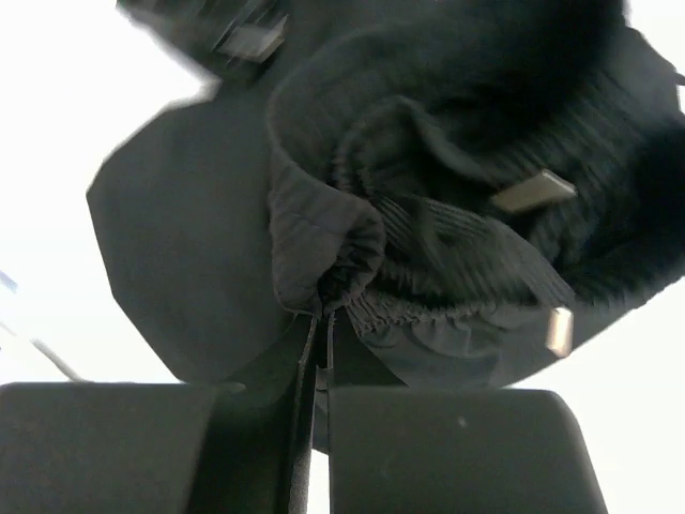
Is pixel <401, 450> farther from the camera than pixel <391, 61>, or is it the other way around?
pixel <391, 61>
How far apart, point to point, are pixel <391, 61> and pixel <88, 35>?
198 mm
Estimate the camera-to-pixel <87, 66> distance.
250 mm
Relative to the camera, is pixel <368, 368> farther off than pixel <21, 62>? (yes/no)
no
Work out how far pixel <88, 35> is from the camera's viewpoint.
247 mm
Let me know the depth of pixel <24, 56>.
249 mm
